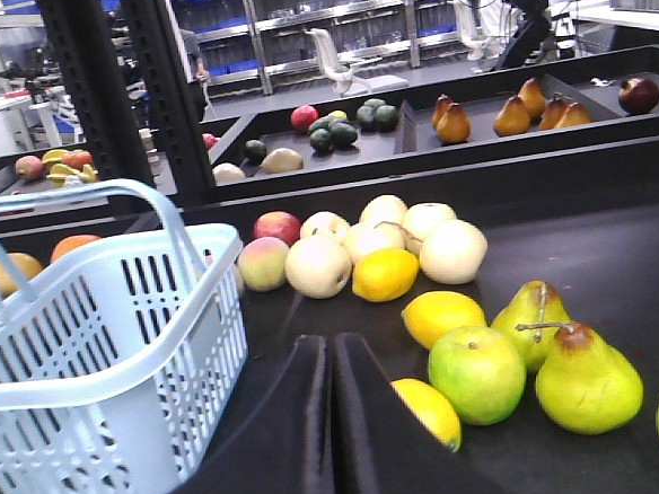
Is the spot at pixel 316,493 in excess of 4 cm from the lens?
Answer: yes
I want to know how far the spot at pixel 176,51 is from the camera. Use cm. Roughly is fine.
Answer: 95
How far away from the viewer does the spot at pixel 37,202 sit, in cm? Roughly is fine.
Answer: 45
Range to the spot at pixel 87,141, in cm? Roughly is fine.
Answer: 97
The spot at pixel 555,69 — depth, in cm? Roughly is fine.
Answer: 158
